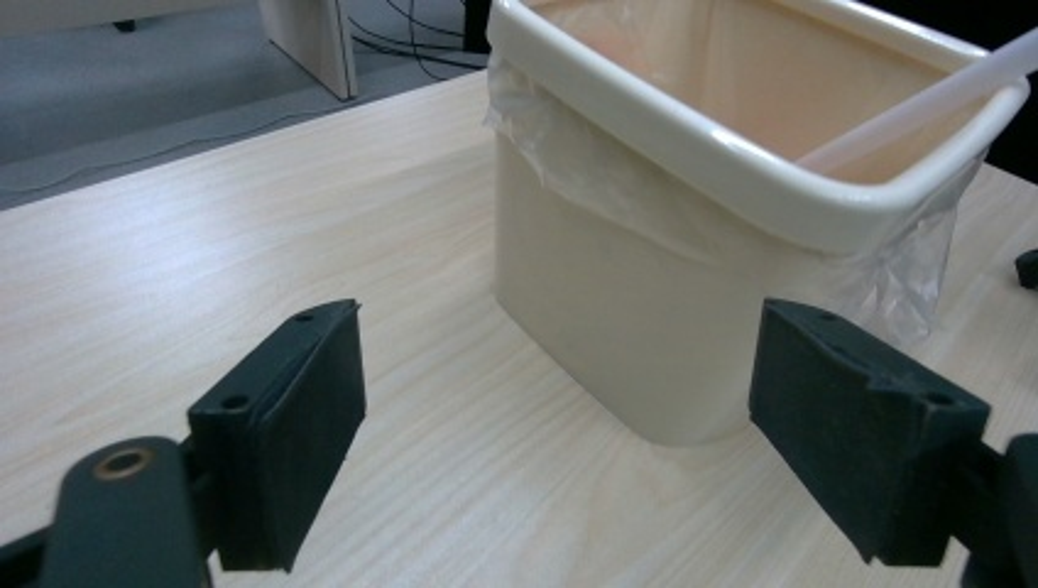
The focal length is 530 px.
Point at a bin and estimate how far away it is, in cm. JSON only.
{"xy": [637, 280], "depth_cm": 19.3}
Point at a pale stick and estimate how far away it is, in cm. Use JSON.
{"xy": [919, 111], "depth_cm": 20.8}
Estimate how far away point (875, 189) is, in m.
0.13
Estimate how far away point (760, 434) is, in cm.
25.0
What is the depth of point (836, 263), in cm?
14.4
